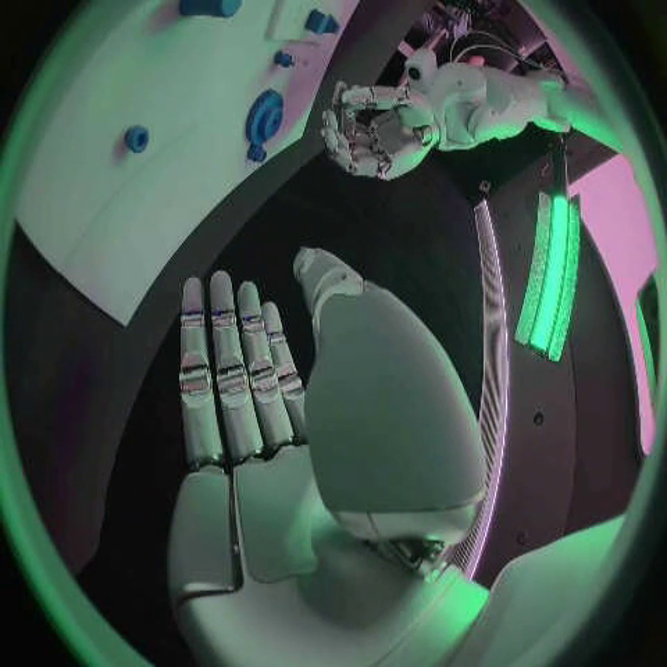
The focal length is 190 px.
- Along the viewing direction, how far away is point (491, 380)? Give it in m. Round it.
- About 1.39 m
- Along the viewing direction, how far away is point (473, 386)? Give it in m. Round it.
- About 1.31 m
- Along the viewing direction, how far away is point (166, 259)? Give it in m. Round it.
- About 0.16 m
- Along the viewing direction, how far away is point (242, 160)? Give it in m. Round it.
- About 0.19 m
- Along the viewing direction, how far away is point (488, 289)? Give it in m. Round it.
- About 1.73 m
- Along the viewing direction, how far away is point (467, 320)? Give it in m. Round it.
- About 1.40 m
